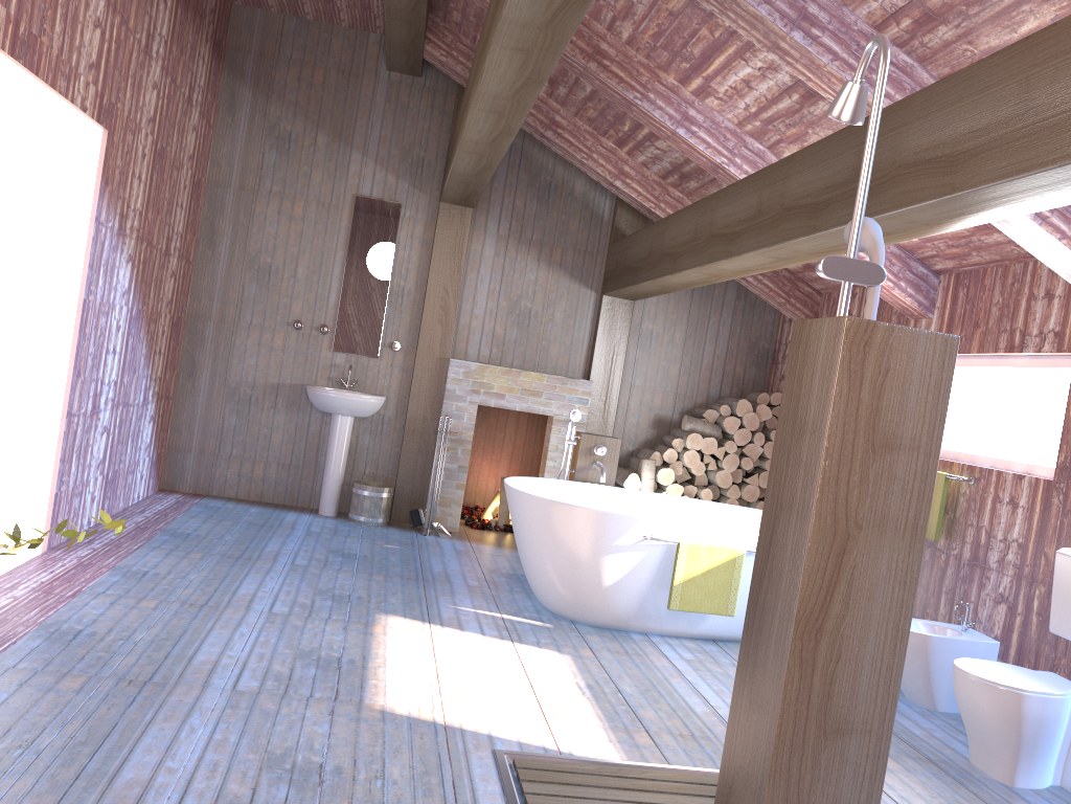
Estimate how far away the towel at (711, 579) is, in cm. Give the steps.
Edge pixels: (712, 545), (702, 613)
Real size: about 35.2 cm
Size in pixels = sqrt((712 - 702)^2 + (613 - 545)^2) = 69 px
Focal length: about 930 px
Depth = focal length * real size / size in pixels = 930 * 35.2 / 69 = 474.4 cm
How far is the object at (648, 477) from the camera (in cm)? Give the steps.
Edge pixels: (648, 458), (648, 492)
Real size: about 25.1 cm
Size in pixels = 492 - 458 = 34 px
Depth = focal length * real size / size in pixels = 930 * 25.1 / 34 = 686.6 cm
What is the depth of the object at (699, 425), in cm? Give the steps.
Edge pixels: (681, 420), (722, 433)
Real size: about 32.9 cm
Size in pixels = sqrt((722 - 681)^2 + (433 - 420)^2) = 43 px
Depth = focal length * real size / size in pixels = 930 * 32.9 / 43 = 711.6 cm
